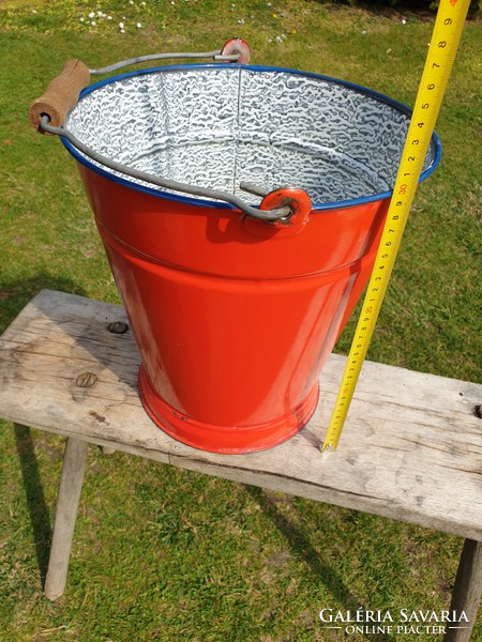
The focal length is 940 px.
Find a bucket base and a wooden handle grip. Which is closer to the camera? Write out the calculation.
Bucket base: at (224, 432), depth ~ 92.1 cm
Wooden handle grip: at (60, 95), depth ~ 75.4 cm
Compare the depths: 75.4 < 92.1
Answer: wooden handle grip
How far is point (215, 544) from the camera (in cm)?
118.2
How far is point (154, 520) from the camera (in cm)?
120.4
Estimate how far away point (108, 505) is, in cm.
122.1
